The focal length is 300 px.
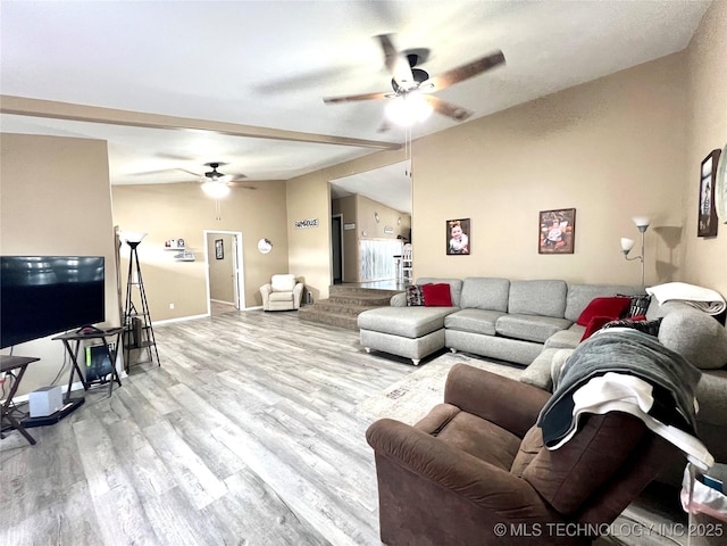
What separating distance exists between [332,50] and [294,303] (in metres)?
5.90

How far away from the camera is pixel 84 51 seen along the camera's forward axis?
7.19ft

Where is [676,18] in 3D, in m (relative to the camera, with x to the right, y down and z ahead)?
(2.59, -2.10, 2.51)

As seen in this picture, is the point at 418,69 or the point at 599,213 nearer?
the point at 418,69

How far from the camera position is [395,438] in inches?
50.8

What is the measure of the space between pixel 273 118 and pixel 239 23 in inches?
67.0

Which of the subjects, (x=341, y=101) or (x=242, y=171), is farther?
(x=242, y=171)

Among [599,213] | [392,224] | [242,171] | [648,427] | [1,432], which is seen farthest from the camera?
[392,224]

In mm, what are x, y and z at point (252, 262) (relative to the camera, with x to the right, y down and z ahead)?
(-2880, -281, 7895)

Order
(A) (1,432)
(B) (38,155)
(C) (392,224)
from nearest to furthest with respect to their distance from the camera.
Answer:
(A) (1,432), (B) (38,155), (C) (392,224)

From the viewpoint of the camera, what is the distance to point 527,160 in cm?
422

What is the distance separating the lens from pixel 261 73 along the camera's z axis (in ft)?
8.96

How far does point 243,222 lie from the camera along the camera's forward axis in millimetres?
7715

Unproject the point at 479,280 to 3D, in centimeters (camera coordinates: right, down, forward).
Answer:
(175, 11, 456)

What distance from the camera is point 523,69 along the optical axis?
316cm

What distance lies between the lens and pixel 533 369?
7.16ft

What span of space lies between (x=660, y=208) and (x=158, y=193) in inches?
326

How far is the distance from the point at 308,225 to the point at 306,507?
22.0ft

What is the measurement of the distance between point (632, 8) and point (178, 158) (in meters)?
5.57

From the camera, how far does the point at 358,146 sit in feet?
17.0

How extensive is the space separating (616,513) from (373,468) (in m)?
1.43

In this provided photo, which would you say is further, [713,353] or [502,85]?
[502,85]

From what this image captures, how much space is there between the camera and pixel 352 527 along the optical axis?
5.24 ft
